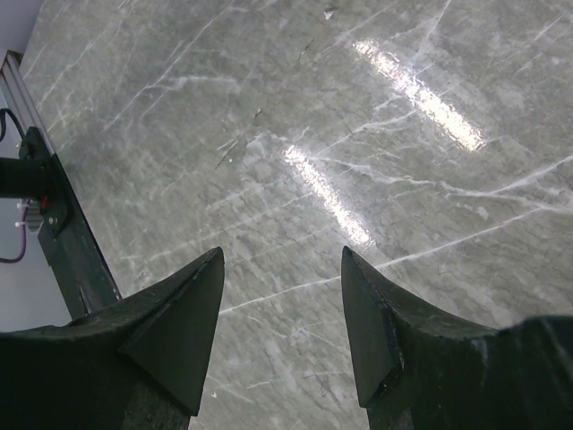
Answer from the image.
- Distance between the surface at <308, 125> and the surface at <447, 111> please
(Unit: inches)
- 4.4 inches
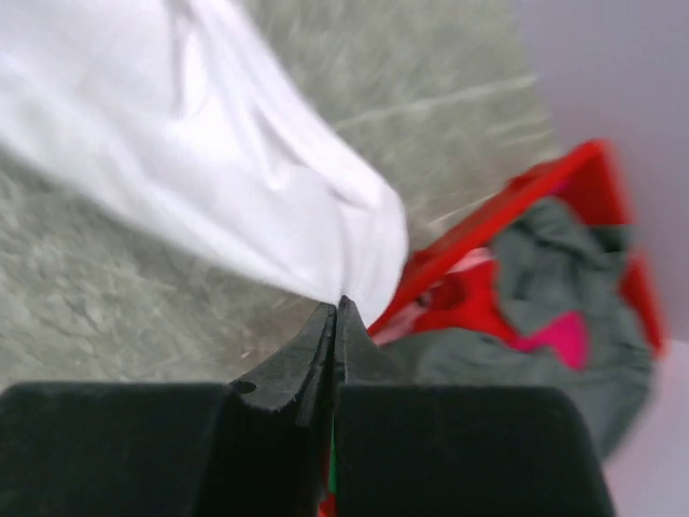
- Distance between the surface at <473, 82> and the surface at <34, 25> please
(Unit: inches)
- 14.6 inches
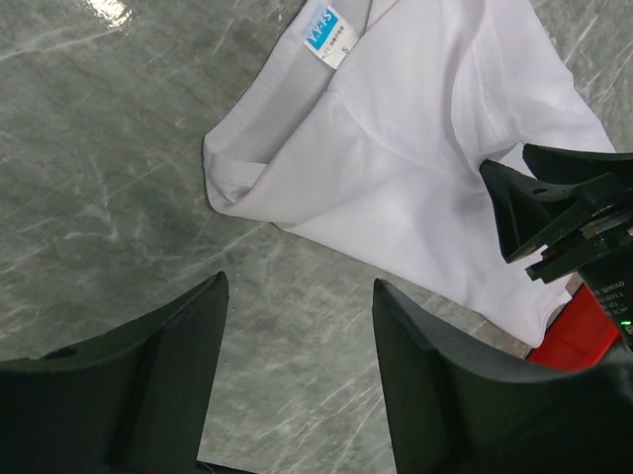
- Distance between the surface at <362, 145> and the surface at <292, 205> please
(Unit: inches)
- 2.6 inches
